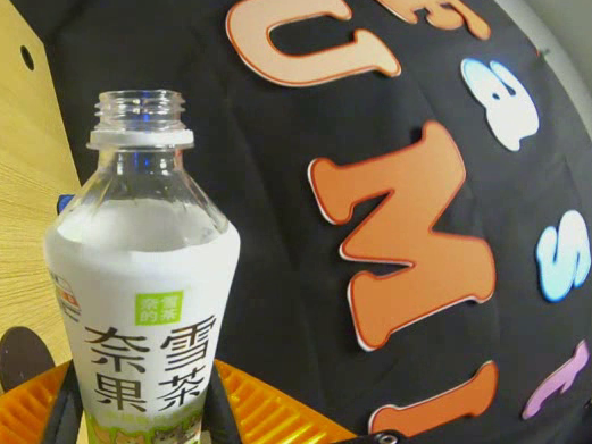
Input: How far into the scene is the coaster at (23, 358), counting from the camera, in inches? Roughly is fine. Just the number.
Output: 8
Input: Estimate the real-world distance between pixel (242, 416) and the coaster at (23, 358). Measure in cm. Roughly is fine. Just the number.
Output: 22
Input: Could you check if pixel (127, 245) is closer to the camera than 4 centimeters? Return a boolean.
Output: False
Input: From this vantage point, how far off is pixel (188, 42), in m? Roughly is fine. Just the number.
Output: 0.55
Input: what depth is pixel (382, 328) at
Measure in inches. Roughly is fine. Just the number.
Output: 23
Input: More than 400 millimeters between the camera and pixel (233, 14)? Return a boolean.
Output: True
